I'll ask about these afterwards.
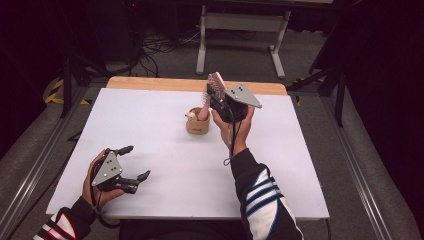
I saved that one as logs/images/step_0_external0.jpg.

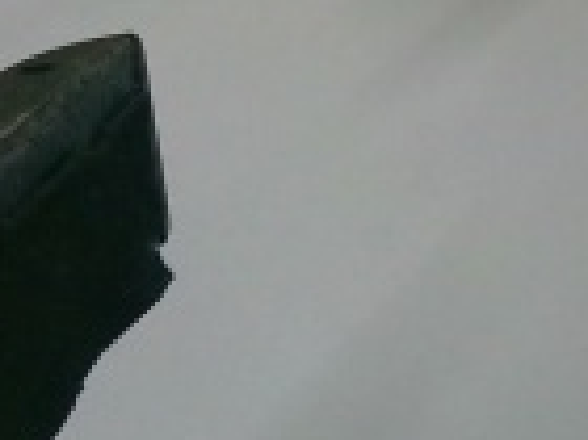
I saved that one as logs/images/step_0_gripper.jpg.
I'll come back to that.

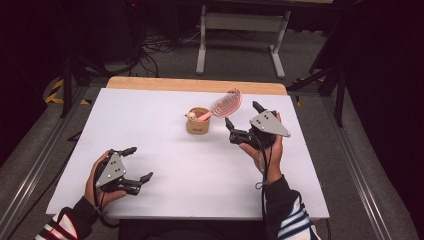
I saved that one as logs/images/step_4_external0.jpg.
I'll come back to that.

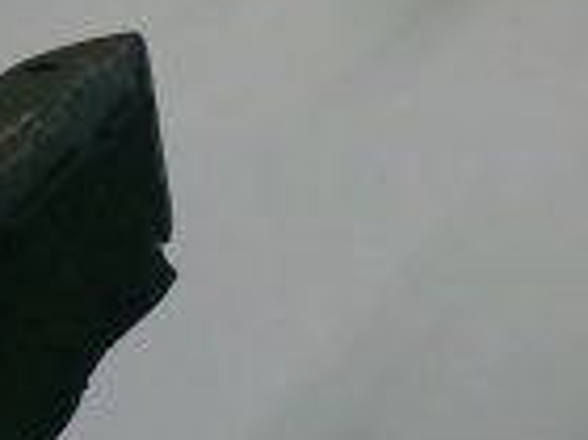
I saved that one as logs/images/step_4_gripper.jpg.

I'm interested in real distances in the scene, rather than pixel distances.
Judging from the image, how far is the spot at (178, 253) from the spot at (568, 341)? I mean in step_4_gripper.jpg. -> around 9.7 cm
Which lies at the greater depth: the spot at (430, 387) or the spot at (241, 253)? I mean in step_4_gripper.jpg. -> the spot at (241, 253)
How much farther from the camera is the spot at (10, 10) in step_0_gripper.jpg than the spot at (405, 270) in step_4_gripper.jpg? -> 17.0 cm
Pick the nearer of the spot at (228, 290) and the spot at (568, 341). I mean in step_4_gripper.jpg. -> the spot at (568, 341)
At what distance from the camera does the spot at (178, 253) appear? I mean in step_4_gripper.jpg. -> around 22.4 cm
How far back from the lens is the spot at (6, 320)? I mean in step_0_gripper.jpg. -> around 8.1 cm
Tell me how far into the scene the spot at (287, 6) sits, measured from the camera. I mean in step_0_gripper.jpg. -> around 29.6 cm
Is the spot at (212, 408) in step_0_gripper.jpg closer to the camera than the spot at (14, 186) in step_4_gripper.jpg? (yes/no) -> no
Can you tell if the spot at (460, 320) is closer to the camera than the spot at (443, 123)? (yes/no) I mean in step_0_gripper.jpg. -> yes
